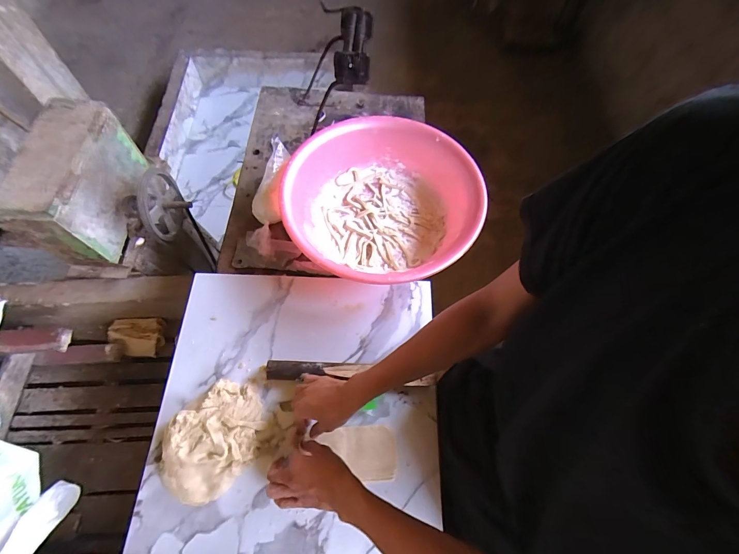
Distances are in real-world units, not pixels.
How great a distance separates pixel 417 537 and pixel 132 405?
93.9 cm

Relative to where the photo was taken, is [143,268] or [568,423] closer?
[568,423]

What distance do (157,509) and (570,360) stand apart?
2.127ft

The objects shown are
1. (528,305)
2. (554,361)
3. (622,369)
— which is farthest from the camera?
(528,305)

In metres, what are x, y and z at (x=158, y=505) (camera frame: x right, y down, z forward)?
(-0.341, 0.369, 0.547)

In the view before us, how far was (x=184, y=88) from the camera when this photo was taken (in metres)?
2.027

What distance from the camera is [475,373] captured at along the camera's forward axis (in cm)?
54.0

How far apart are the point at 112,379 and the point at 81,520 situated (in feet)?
1.121

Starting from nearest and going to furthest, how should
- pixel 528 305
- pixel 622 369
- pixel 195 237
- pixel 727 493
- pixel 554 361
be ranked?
pixel 727 493
pixel 622 369
pixel 554 361
pixel 528 305
pixel 195 237

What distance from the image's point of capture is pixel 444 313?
467 millimetres

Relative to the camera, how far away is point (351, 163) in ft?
2.751

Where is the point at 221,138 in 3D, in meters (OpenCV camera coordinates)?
(-0.904, -0.850, 2.070)

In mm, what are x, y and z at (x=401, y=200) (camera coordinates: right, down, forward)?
(79, -188, 829)

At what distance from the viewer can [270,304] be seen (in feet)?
2.284

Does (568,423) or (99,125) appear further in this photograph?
(99,125)

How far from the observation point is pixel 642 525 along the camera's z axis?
0.198 meters

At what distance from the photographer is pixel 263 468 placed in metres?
0.564

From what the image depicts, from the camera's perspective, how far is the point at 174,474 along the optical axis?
0.535m

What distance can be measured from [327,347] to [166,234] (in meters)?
0.636

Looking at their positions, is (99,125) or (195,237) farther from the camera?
(195,237)

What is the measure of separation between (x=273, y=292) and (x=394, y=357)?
330mm

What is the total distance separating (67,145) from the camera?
2.536 feet

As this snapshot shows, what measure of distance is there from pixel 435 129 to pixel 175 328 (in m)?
0.971
